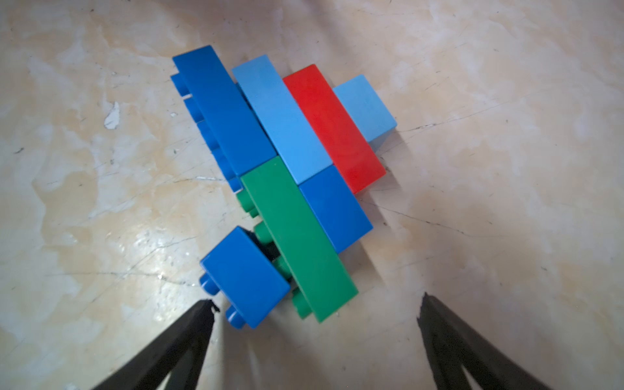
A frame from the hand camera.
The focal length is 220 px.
**From the camera's view, a person staring at the dark-blue long brick located at (223, 111) hears 'look at the light-blue square brick located at (366, 108)'. Which way do they turn, left or right?**
Right

**After a 90-degree counterclockwise rotation of the image, is the red strip located at (332, 128) positioned above or below the dark-blue long brick located at (223, 111)?**
Above

